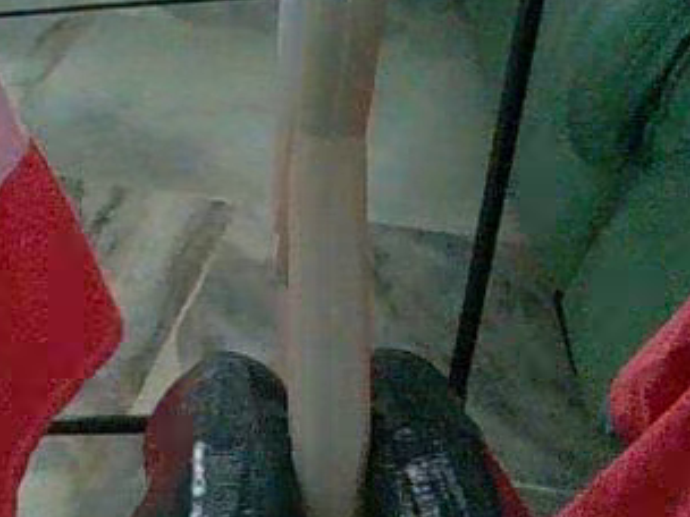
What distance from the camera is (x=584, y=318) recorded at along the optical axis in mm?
866

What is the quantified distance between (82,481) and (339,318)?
774mm

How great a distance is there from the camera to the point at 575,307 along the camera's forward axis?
2.899 feet

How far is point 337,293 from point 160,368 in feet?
2.671

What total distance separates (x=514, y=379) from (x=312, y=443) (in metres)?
0.854

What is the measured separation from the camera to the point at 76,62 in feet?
3.507

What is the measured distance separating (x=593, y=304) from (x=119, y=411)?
441 millimetres

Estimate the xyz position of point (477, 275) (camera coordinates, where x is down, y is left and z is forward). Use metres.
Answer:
(0.015, -0.102, 0.739)

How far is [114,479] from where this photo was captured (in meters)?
0.793

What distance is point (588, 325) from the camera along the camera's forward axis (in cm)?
85.6

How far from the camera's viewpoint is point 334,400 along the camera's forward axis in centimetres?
7.4

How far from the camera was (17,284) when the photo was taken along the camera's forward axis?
0.279m

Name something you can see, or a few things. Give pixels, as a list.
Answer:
- pale pink hanger [325,96]

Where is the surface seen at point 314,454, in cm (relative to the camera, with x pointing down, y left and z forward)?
(1.6, 0.2, 7.2)

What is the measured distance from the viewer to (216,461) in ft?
0.222
